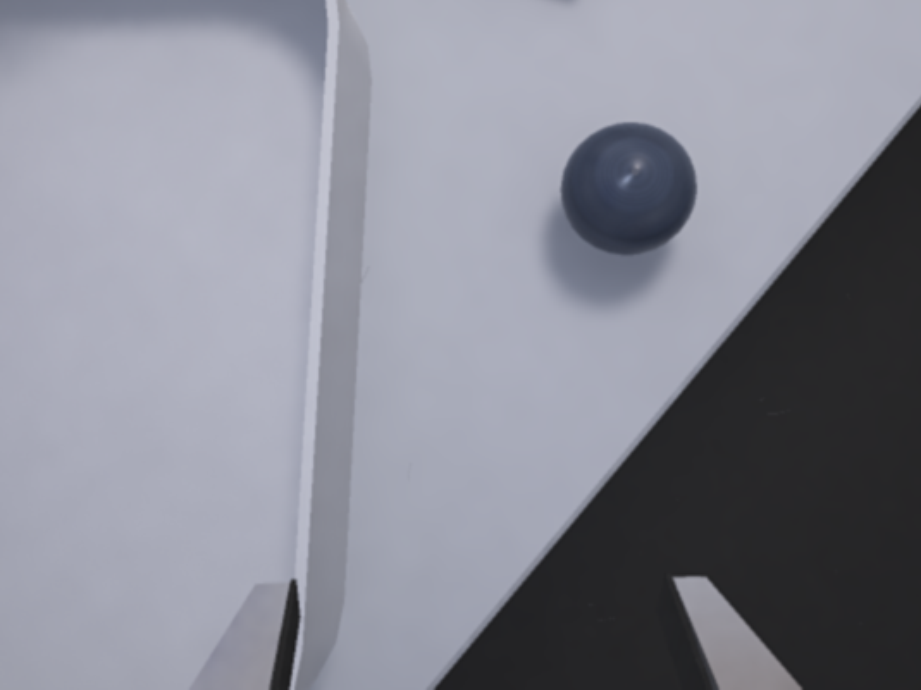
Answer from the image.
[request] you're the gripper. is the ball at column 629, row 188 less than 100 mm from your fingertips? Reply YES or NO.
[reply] NO
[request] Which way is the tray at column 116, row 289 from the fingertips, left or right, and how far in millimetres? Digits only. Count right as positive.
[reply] -115
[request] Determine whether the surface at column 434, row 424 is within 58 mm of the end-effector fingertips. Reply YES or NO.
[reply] NO
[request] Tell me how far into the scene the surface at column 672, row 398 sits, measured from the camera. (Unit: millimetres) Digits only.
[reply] 235
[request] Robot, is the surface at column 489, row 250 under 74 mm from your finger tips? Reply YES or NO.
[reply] NO
